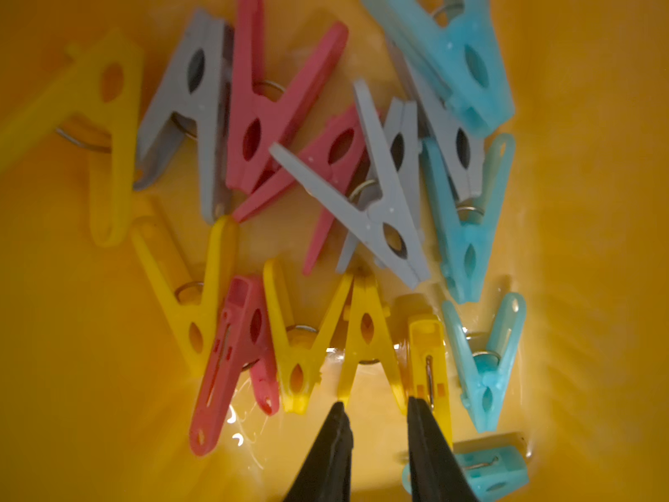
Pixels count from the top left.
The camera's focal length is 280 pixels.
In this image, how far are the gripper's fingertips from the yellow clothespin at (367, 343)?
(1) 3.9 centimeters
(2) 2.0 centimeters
(2)

